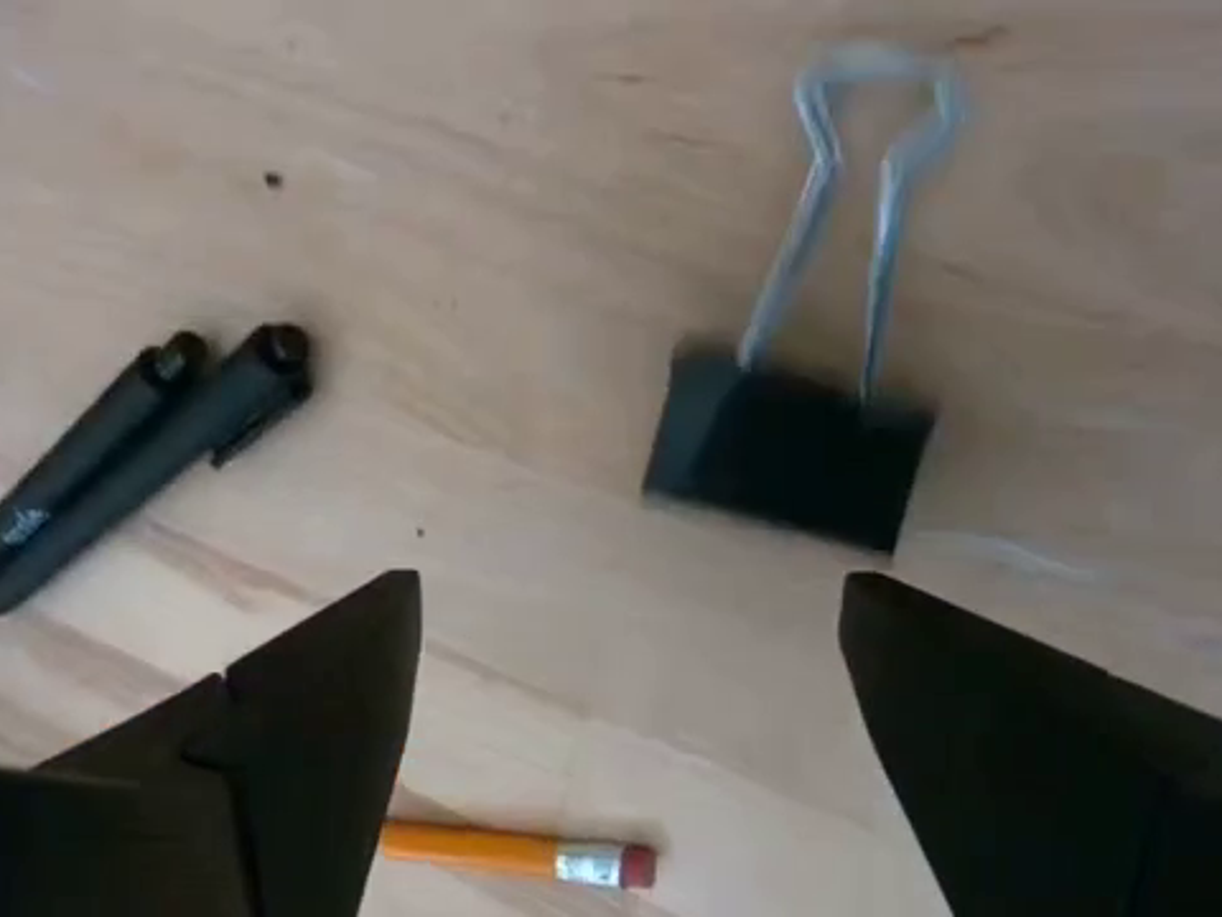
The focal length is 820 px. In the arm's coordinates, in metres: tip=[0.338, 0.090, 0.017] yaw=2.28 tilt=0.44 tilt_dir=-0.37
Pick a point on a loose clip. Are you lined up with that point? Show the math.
Loose clip: pixel (790, 449)
Going straight down, the gripper lands at: (680, 505)
Error right in the image ≈ 0.015 m
Error up in the image ≈ 0.017 m
Image right, in the arm's axes = (cos(yaw), sin(yaw)) = (cos(2.28), sin(2.28)) = (-0.651, 0.759)
Image up, in the arm's axes = (-sin(yaw), cos(yaw)) = (-0.759, -0.651)
Move = error right * image right + error up * image up = 0.015 * (-0.651, 0.759) + 0.017 * (-0.759, -0.651) = (-0.023, 0.000) m
Target = tip + move = (0.338, 0.090) + (-0.023, 0.000) = (0.315, 0.090) m
Length of the move = sqrt((-0.023)^2 + 0.000^2) = 0.023 m
Lined up (within 0.02 m)? 0.023 >= 0.02, so no
